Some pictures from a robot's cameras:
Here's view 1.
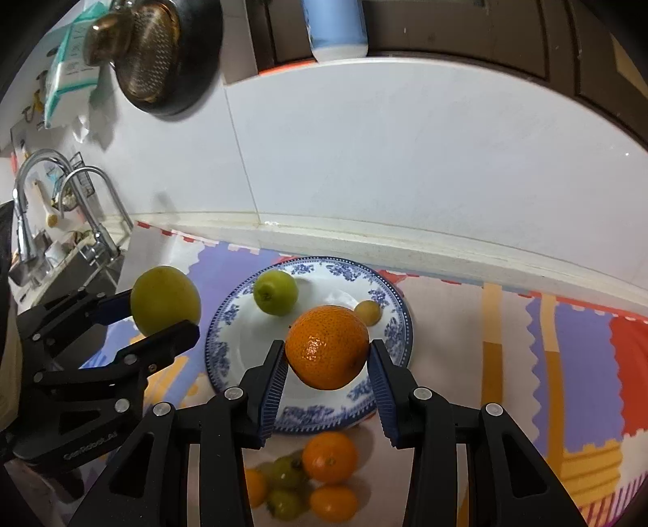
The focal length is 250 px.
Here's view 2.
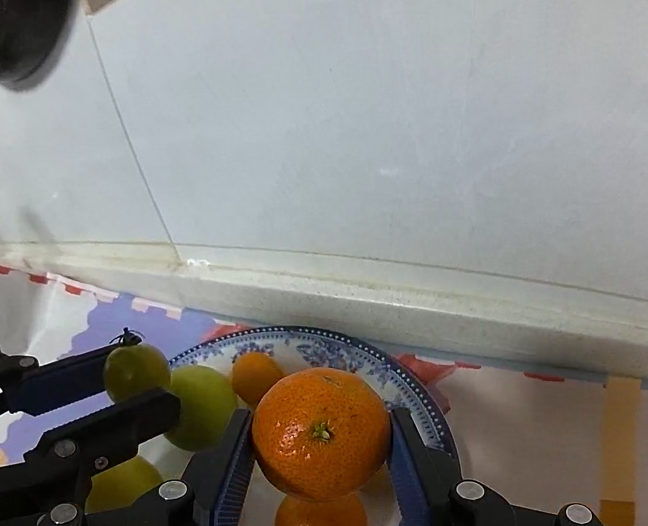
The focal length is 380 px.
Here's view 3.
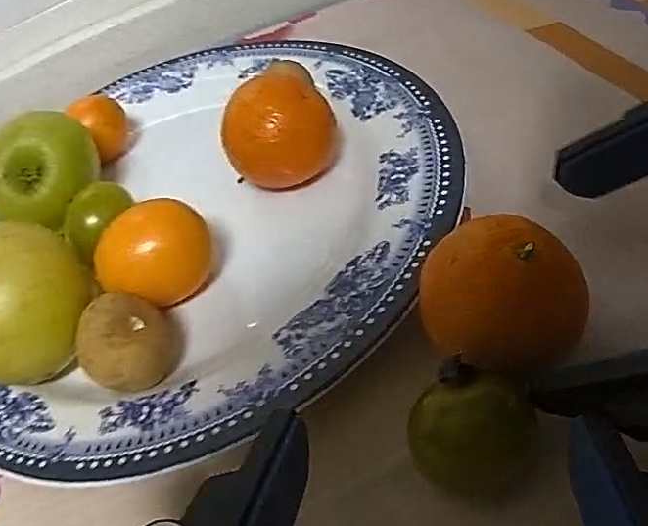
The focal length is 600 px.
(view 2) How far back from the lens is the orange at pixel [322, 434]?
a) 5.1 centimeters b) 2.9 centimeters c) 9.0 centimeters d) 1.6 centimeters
c)
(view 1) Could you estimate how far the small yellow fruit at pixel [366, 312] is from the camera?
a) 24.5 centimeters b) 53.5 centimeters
a)
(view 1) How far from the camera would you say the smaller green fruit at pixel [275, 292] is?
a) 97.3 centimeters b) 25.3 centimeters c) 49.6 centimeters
b)
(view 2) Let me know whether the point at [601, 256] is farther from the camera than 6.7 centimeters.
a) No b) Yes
b)
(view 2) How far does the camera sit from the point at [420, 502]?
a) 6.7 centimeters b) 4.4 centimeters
a)
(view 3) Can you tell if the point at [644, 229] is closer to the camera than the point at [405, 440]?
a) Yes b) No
b)
